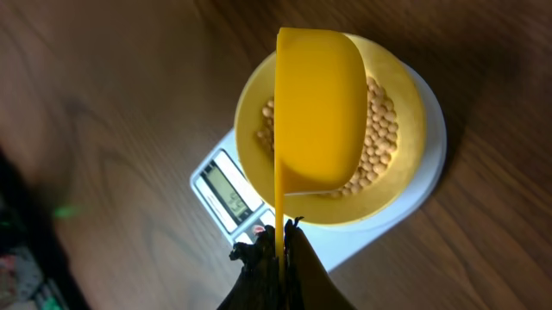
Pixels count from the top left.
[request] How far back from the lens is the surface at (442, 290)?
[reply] 8.7in
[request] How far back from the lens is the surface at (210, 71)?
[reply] 11.8in
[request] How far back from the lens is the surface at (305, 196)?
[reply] 8.1in
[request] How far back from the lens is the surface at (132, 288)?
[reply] 13.6in
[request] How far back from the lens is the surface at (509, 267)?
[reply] 8.0in
